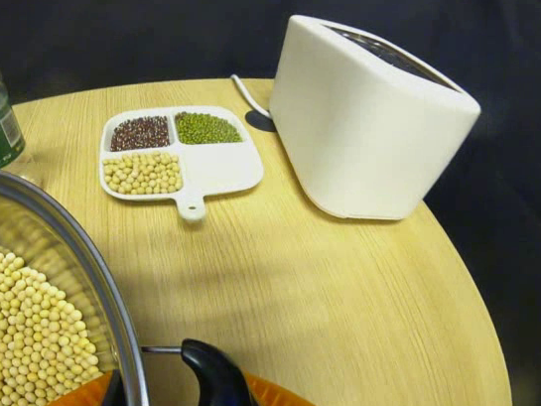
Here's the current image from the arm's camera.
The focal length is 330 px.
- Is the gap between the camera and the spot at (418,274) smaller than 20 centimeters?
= No
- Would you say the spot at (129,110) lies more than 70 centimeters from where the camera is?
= No
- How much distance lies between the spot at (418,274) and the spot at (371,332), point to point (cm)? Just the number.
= 8.3
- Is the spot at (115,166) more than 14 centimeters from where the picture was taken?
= Yes
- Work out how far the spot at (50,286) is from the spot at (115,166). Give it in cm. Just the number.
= 13.4
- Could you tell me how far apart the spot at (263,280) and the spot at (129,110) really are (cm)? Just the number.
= 28.7
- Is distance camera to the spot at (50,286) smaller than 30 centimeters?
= Yes
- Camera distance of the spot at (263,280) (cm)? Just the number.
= 21.1
